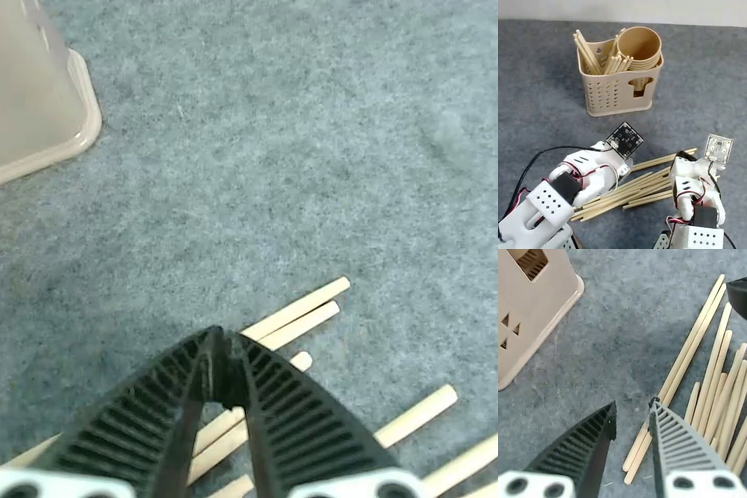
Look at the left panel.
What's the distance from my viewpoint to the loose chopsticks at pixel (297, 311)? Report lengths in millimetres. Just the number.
170

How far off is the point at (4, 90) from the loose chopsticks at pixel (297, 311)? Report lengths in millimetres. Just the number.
140

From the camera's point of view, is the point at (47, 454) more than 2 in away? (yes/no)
Yes.

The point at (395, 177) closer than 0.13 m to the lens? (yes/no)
No.

